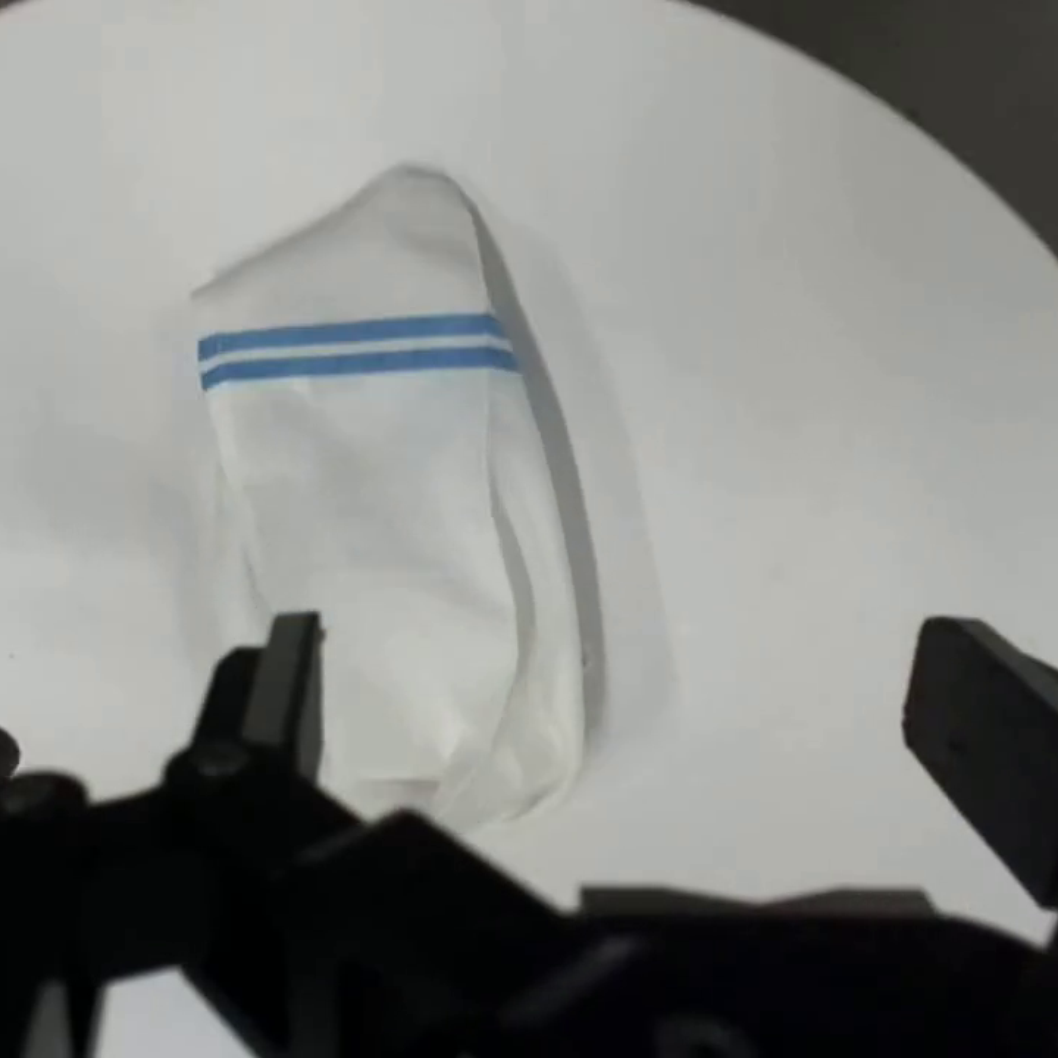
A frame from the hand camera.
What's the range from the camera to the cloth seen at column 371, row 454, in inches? 19.5 inches
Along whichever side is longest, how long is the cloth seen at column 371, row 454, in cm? 31.0 centimetres
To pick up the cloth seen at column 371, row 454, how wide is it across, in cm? 17.6 centimetres
